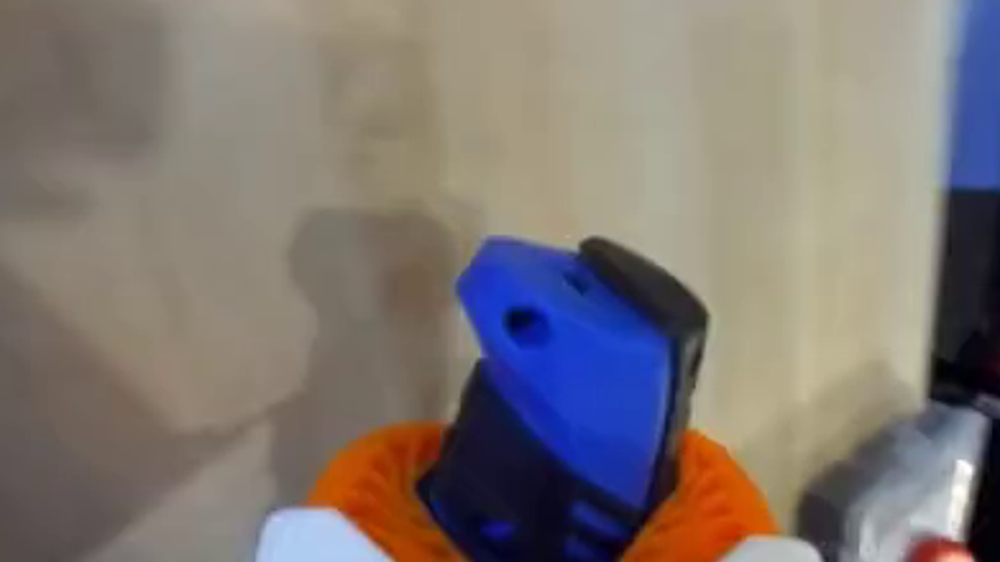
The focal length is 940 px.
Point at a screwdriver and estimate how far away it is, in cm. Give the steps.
Position in the image: (574, 415)
Edge pixels: (440, 452), (665, 500)
Span in the image = √((665 − 440)² + (500 − 452)²) = 230 px
Physical span ≈ 4.1 cm
Distance = focal length × physical span / span in the image = 940 × 4.1 / 230 = 16.8 cm
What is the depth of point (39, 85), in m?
0.149
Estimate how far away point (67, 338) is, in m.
0.165
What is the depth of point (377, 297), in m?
0.212
